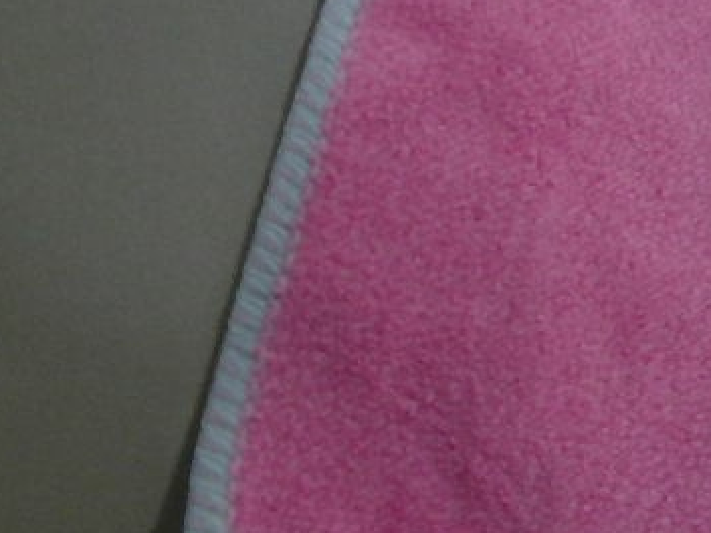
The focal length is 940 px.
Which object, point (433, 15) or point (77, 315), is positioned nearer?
point (77, 315)

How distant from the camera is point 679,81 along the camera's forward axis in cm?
19.7

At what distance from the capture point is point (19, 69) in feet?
0.494

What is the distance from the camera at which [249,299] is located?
162 millimetres

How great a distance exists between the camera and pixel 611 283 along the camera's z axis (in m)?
0.188

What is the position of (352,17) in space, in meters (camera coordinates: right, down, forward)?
(-0.001, -0.046, 0.171)

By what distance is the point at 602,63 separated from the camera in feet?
0.621

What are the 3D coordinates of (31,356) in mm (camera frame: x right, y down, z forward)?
(-50, 14, 151)

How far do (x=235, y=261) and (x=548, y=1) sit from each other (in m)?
0.083

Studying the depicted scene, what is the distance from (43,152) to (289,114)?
0.041m

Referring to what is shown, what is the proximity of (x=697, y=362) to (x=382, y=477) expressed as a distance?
7.5 cm

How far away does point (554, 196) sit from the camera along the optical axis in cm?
18.4

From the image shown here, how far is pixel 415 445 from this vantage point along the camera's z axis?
0.171 metres

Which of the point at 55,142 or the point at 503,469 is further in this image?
the point at 503,469

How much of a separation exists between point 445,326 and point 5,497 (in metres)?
0.078

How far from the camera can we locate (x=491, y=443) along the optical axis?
177mm

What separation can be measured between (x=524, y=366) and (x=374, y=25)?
71mm

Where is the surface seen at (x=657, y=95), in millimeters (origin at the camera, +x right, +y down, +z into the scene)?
(64, -36, 194)

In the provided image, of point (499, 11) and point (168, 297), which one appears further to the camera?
point (499, 11)

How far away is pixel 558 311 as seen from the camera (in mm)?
183

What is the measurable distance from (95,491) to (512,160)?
95 millimetres
